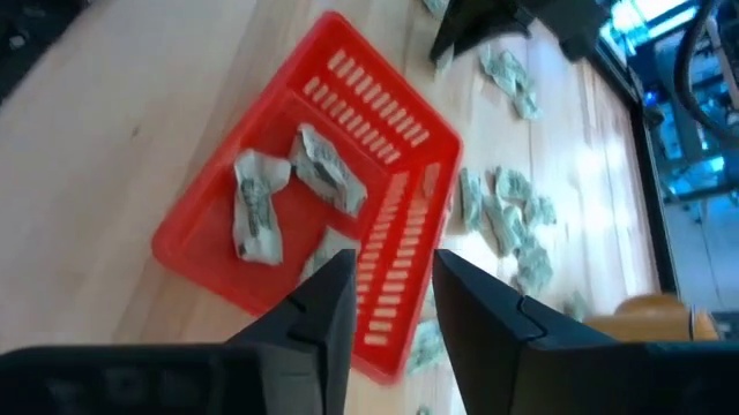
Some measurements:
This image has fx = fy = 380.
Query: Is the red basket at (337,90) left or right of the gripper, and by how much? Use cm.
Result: 2.8 left
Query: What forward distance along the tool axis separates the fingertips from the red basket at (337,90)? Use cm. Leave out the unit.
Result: 13.9
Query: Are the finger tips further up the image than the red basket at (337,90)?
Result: no
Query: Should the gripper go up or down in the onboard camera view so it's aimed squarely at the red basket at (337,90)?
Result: up
